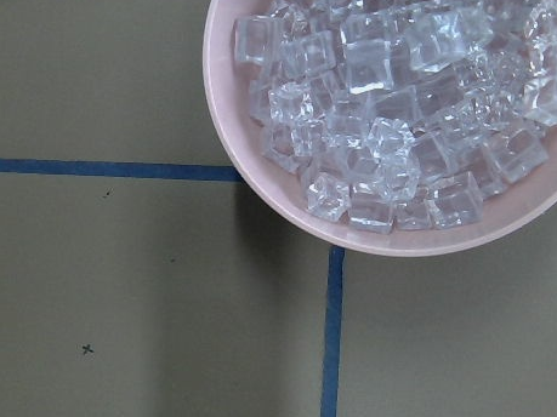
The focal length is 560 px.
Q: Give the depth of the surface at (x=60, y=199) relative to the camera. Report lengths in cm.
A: 39.1 centimeters.
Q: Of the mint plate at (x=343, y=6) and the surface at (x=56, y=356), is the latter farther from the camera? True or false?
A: Mint plate not visible.
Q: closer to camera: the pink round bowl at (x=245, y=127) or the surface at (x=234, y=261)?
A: The pink round bowl at (x=245, y=127).
